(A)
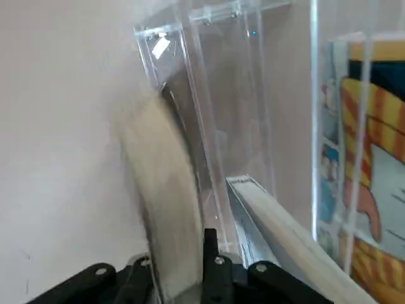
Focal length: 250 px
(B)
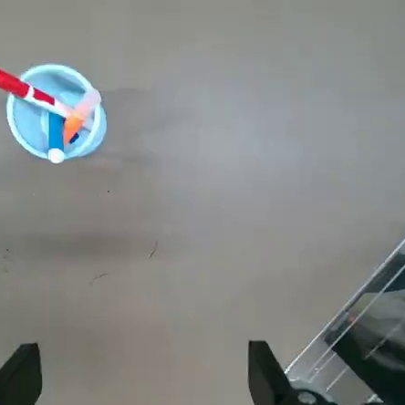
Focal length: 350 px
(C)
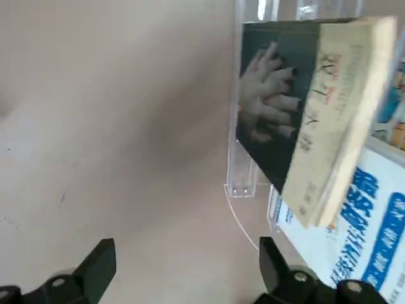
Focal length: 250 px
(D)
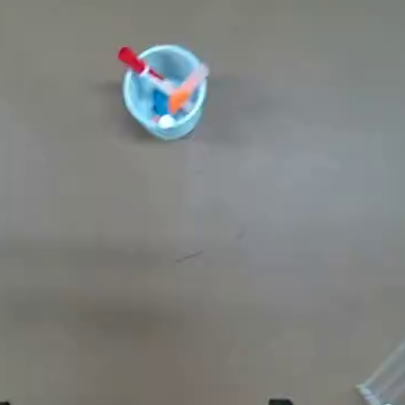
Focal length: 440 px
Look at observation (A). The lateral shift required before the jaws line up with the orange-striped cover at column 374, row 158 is 7.7 cm to the right.
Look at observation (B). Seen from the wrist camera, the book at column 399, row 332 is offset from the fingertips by 28.9 cm to the right.
